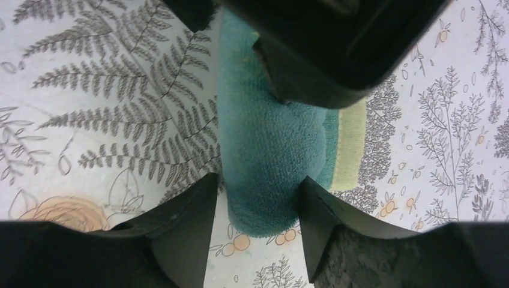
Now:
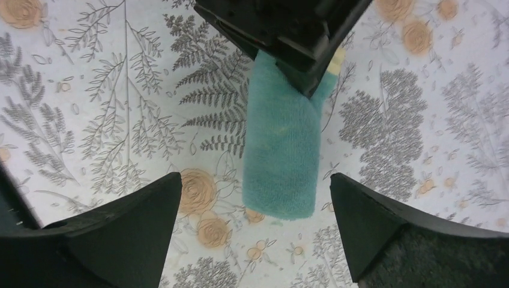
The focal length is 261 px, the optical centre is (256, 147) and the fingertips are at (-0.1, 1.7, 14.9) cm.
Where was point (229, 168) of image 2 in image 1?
[132, 195]
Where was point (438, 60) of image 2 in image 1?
[419, 59]
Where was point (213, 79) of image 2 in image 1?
[101, 49]
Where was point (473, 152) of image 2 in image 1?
[437, 169]
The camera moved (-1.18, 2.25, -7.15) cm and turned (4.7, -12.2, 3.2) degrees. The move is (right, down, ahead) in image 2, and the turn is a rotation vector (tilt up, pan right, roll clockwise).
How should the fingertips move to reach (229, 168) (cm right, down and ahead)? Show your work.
Same point in image 1: (132, 195)
Lens distortion: small
Corrected for the turn = (132, 195) rotated by (-4.7, 12.2, -3.2) degrees = (196, 218)
Parallax in y = 218 - 168 = 50 px
Pixels from centre = 218 - 147 = 71 px
Depth = (focal length · move down - pixels from centre · move ahead) / parallax = (261 · 2.25 - 71 · (-7.15)) / 50 = (587.25 - (-507.65)) / 50 = 1094.9 / 50 = 21.9 cm
Right of the camera = (x - centre x) · depth / focal length = (229 - 256) · 21.9 / 261 = -2.3 cm
Down from the camera = (y - centre y) · depth / focal length = (168 - 147) · 21.9 / 261 = 1.8 cm
From the fingertips = (right, down, depth) - fingertips = (-2.3, 1.8, 21.9) - (-0.1, 1.7, 14.9) = (-2.2, 0.1, 7.0) cm
Between the fingers? no
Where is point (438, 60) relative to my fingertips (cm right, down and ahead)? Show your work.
Same point in image 1: (419, 59)
Lens distortion: small
Corrected for the turn = (419, 59) rotated by (-4.7, 12.2, -3.2) degrees = (497, 57)
Parallax in x = 497 - 438 = 59 px
Pixels from centre = 497 - 256 = 241 px
Depth = (focal length · move right - pixels from centre · move ahead) / parallax = (261 · (-1.18) - 241 · (-7.15)) / 59 = (-307.98 - (-1723.15)) / 59 = 1415.17 / 59 = 24.0 cm
Right of the camera ≈ 16.9 cm
Down from the camera ≈ -8.1 cm
From the fingertips = (right, down, depth) - fingertips = (16.9, -8.1, 24.0) - (-0.1, 1.7, 14.9) = (17.0, -9.8, 9.1) cm
Between the fingers? no
